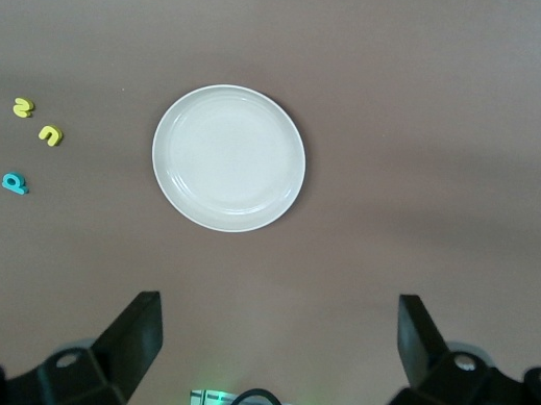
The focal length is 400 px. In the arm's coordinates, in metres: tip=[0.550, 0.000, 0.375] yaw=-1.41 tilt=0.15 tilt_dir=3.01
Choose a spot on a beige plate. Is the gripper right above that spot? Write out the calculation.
Beige plate: pixel (229, 158)
Spot straight below the gripper: (310, 129)
Error right in the picture ≈ -0.109 m
Error up in the picture ≈ -0.038 m
Picture right, in the arm's axes = (cos(yaw), sin(yaw)) = (cos(-1.41), sin(-1.41)) = (0.160, -0.987)
Picture up, in the arm's axes = (-sin(yaw), cos(yaw)) = (0.987, 0.160)
Move = error right · picture right + error up · picture up = -0.109 · (0.160, -0.987) + (-0.038) · (0.987, 0.160) = (-0.055, 0.102) m
New position = tip + move = (0.550, 0.000) + (-0.055, 0.102) = (0.495, 0.102) m
Length of the move = √((-0.055)² + 0.102²) = 0.116 m
Lined up (within 0.02 m)? 0.116 ≥ 0.02, so no
